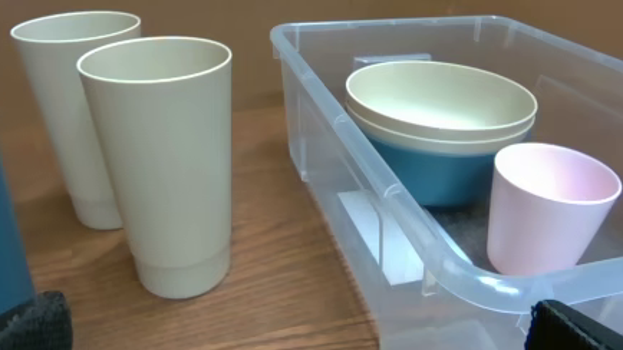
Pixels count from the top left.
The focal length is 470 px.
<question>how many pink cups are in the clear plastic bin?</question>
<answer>just one</answer>
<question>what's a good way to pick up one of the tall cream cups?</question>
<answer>grip it gently around the sides and lift straight up so it doesn't tip or knock the cup next to it.</answer>
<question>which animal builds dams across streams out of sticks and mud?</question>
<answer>beavers build dams out of sticks and mud.</answer>
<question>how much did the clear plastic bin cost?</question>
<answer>i can't tell what it cost just from a photo.</answer>
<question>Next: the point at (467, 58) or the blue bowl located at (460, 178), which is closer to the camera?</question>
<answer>Between the point at (467, 58) and the blue bowl located at (460, 178), the one more in the foreground is the blue bowl located at (460, 178).</answer>
